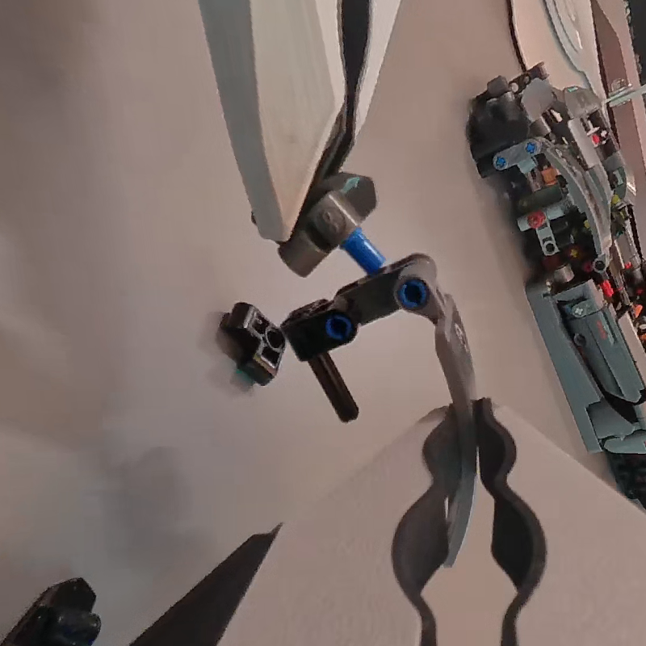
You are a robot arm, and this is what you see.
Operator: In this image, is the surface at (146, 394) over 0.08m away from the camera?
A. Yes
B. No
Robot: A
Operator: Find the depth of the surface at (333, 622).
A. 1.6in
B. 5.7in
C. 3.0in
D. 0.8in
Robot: C
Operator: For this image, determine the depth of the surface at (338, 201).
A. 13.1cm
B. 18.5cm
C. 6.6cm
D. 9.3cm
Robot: A
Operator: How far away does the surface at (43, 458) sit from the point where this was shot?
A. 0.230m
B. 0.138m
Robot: B
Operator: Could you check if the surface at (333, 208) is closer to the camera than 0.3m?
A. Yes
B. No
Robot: A
